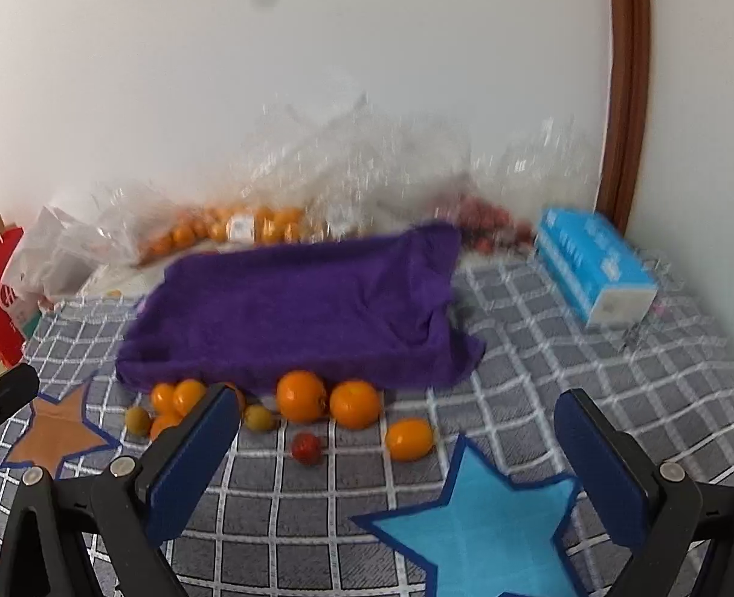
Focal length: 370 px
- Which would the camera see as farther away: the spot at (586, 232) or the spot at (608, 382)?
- the spot at (586, 232)
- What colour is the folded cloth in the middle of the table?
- Purple
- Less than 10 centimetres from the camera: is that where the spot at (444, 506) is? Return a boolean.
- false
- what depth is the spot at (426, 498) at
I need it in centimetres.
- 23.5 centimetres
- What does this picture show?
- A gripper's two jaws reach over a table with a checked cloth, where small fruits lie in front of a folded cloth, with plastic bags of fruit and a box behind.
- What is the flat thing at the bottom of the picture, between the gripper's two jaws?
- It is a star shape with a dark blue border.
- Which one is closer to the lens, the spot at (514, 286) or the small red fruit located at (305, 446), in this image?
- the small red fruit located at (305, 446)
